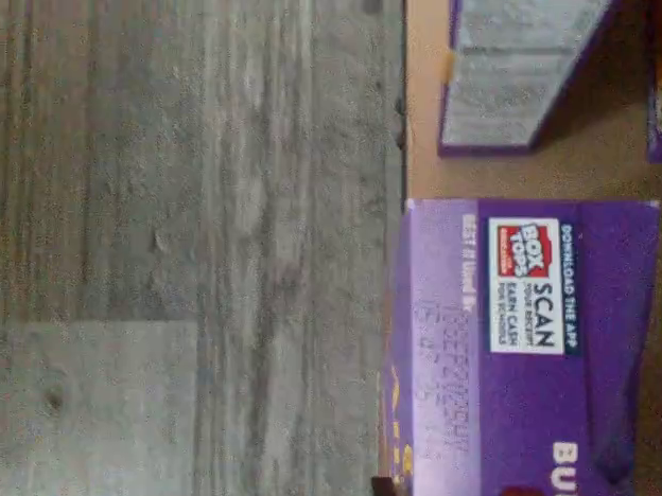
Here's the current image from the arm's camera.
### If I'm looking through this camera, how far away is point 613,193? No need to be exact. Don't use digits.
thirty-three centimetres

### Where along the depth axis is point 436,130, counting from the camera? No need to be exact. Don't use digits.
thirty-five centimetres

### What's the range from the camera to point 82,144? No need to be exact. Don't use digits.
forty-five centimetres

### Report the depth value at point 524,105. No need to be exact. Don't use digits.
twenty-six centimetres

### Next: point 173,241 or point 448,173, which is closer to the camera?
point 448,173

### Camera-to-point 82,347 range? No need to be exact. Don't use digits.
forty-three centimetres

